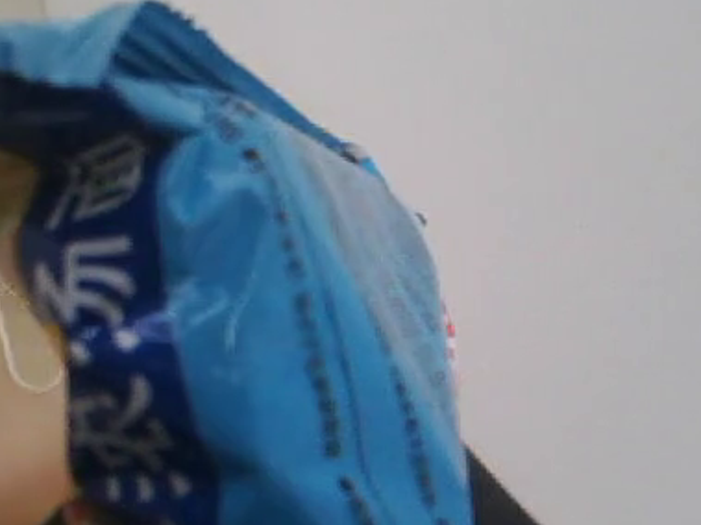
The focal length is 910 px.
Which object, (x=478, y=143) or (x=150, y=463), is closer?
(x=150, y=463)

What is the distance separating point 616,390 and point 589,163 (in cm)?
12.8

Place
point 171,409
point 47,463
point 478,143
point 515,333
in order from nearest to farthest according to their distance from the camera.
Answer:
point 171,409 → point 47,463 → point 515,333 → point 478,143

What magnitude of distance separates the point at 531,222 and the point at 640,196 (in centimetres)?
5.8

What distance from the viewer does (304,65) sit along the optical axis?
60.4 cm

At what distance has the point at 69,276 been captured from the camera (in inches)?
2.87

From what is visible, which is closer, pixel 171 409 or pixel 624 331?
pixel 171 409

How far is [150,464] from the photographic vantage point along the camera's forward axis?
0.073 meters

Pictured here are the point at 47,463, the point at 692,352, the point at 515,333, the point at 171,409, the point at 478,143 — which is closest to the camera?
the point at 171,409

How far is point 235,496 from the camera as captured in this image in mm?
71

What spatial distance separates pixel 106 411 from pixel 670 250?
45.1cm

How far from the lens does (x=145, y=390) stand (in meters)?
0.071

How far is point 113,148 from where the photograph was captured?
0.073 meters

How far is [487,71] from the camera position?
556 mm

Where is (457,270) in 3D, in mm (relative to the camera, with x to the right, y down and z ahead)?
(62, 5, 532)

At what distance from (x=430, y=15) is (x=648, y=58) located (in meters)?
0.135

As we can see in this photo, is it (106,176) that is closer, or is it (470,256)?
(106,176)

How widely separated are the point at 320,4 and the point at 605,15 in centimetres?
18.4

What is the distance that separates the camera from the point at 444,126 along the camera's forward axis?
1.829ft

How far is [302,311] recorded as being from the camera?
0.246 ft

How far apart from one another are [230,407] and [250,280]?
0.010 metres

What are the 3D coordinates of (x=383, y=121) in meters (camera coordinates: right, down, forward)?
(0.021, -0.089, 0.574)

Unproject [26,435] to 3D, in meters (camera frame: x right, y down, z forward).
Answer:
(-0.118, 0.063, 0.327)
